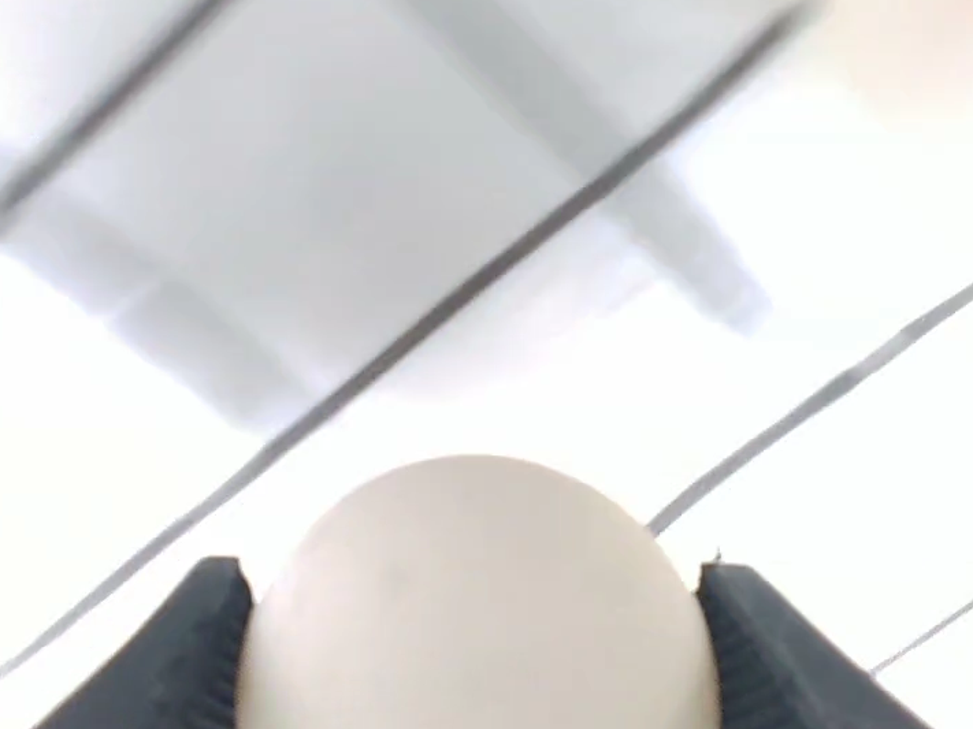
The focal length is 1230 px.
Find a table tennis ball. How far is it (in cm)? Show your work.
Location: (479, 687)
Edges: (247, 639), (708, 639)
Span in the image = 708 − 247 = 461 px
True span ≈ 3.7 cm
Distance from the camera = focal length × true span / span in the image = 1230 × 3.7 / 461 = 9.9 cm
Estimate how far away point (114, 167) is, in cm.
12.1
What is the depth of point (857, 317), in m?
0.141
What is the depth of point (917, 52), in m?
0.126
